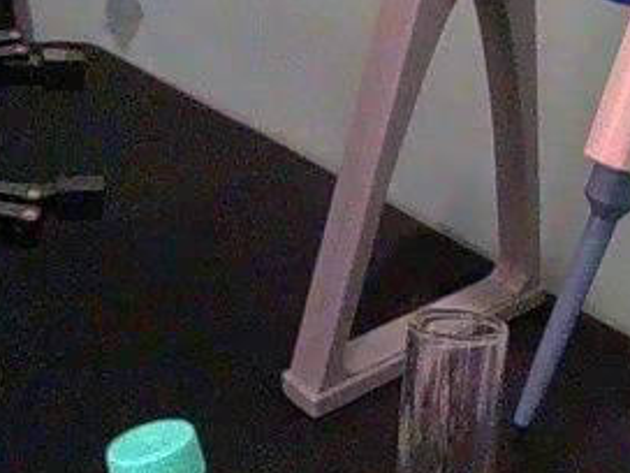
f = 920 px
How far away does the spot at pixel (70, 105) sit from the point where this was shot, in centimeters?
~74.9 centimeters
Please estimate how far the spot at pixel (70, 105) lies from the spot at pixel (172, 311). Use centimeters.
~31.7 centimeters
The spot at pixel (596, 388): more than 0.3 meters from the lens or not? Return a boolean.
True
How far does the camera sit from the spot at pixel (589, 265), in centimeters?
~29.0 centimeters
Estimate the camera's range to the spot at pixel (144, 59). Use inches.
~32.5 inches
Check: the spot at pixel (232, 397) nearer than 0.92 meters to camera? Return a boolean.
True
